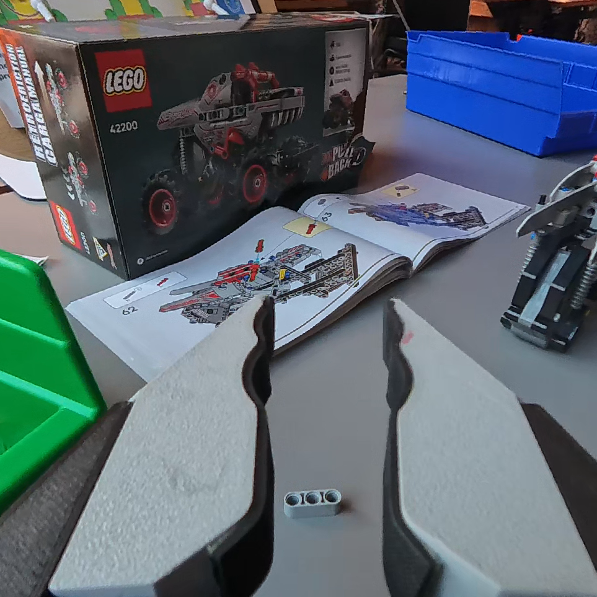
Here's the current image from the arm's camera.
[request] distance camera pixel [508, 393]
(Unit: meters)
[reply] About 0.092 meters.
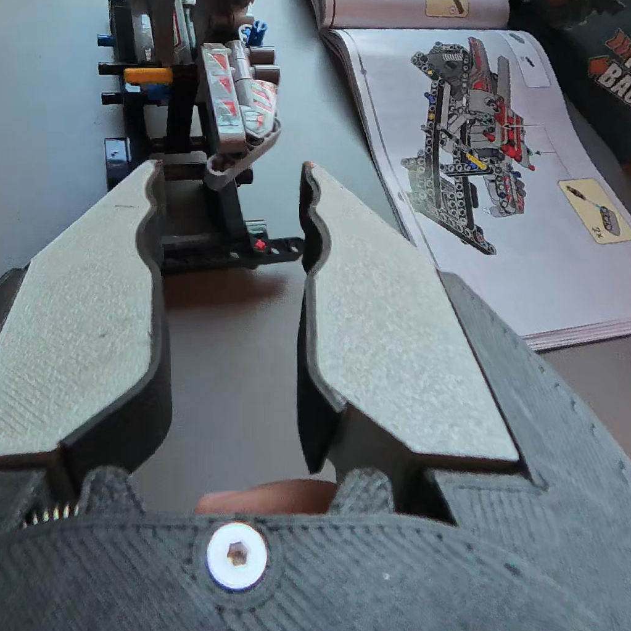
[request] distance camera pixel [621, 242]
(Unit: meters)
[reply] About 0.266 meters.
